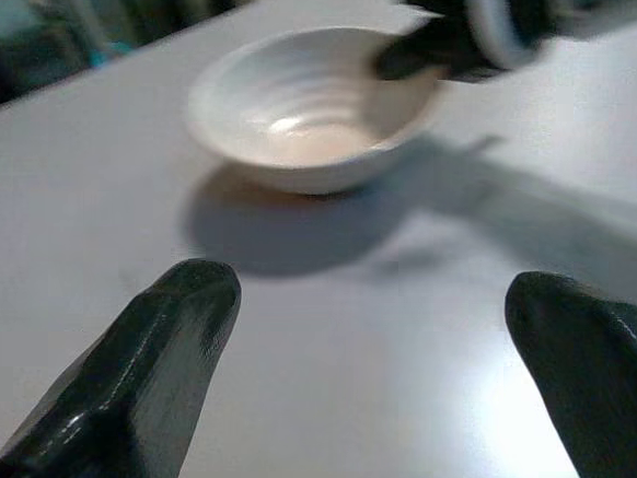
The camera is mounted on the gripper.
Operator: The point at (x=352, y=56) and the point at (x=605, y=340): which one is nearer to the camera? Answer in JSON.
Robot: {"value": "point at (x=605, y=340)"}
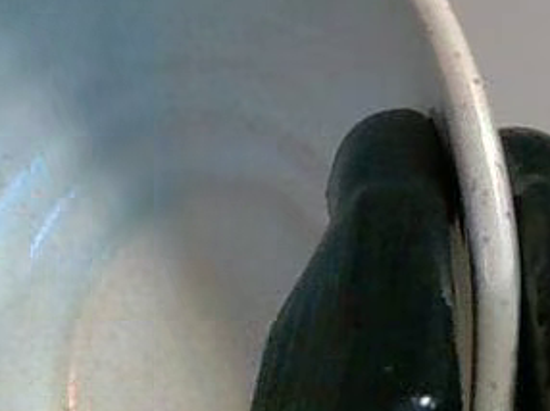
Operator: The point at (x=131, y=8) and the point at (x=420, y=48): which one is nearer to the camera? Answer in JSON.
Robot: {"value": "point at (x=420, y=48)"}
